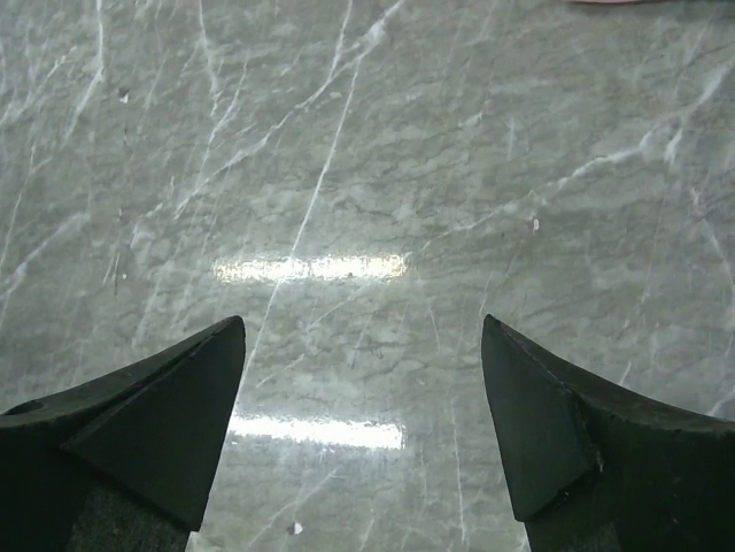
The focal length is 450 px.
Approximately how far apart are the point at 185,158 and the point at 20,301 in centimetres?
21.2

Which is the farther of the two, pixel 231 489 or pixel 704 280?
pixel 231 489

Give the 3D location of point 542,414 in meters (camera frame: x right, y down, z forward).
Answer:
(0.035, 0.029, 0.094)

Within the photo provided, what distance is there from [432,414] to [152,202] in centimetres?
28.4

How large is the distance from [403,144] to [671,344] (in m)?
0.211

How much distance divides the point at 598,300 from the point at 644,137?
0.105m

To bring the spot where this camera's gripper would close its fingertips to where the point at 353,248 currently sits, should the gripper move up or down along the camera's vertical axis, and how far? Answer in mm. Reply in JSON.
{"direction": "up", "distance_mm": 36}

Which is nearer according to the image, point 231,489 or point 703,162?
point 703,162

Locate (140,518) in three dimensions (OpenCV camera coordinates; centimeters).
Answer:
(-4.6, 4.7, 8.6)

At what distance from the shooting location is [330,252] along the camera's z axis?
1.076 feet

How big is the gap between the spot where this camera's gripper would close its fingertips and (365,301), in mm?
168

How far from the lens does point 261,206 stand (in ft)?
1.141

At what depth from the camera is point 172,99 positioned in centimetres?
38.2

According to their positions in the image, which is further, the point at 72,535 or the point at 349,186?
the point at 349,186

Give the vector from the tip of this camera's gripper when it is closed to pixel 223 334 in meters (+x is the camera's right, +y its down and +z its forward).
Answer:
(-0.039, -0.001, -0.018)

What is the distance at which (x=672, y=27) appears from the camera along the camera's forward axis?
10.94 inches

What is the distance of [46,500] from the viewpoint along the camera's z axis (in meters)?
0.063

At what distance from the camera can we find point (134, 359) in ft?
1.207

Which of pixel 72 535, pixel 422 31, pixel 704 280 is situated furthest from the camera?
pixel 422 31

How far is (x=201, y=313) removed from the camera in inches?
13.93

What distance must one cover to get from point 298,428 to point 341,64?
0.270 m

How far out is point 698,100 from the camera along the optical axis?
270mm

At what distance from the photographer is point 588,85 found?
288 mm

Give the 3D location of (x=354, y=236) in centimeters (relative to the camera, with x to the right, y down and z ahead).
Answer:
(-1.6, -2.7, 32.4)

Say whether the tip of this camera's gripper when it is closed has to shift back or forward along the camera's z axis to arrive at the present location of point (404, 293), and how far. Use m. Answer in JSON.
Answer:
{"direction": "forward", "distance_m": 0.160}

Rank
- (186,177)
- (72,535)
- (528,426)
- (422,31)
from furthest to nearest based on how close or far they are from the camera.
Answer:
(186,177), (422,31), (528,426), (72,535)

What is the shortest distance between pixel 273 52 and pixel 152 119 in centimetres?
12.3
